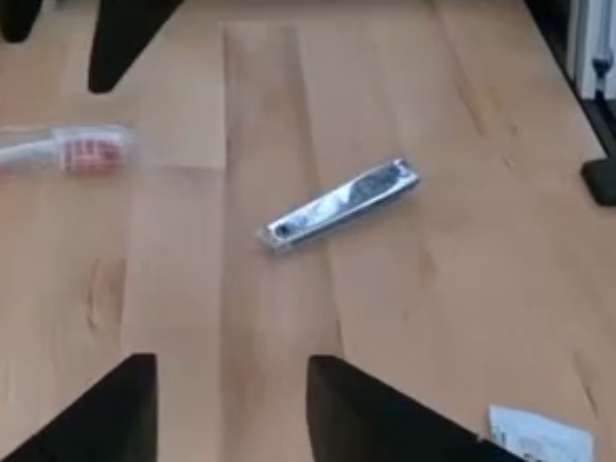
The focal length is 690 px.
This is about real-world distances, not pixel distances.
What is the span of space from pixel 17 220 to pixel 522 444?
233 mm

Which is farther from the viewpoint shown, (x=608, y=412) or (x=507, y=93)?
(x=507, y=93)

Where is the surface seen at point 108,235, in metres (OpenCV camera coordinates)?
(-0.093, 0.002, 0.308)

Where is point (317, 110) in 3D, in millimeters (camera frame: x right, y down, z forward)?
(3, -65, 386)

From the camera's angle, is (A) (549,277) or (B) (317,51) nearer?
(A) (549,277)

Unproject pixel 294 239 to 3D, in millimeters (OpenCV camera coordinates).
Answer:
(-8, 4, 312)

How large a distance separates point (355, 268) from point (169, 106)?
142 millimetres

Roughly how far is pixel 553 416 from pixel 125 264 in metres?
0.184

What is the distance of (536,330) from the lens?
30.7 cm

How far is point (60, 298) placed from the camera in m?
0.282

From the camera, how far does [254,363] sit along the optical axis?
0.903 ft

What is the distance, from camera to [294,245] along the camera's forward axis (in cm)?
31.9

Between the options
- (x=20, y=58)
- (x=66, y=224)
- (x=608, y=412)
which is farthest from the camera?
(x=20, y=58)

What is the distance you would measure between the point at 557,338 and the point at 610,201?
90 mm

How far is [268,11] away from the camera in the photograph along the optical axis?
446 mm

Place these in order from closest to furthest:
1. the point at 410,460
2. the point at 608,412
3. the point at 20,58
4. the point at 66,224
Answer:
the point at 410,460 → the point at 608,412 → the point at 66,224 → the point at 20,58

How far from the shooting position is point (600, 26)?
16.70 inches

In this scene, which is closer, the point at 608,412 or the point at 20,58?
the point at 608,412

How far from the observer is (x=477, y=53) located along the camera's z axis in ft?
1.435

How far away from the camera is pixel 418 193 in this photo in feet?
1.157

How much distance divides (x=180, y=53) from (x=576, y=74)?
0.226 metres

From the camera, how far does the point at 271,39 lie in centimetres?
42.7

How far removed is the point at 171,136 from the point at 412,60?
15.5 cm
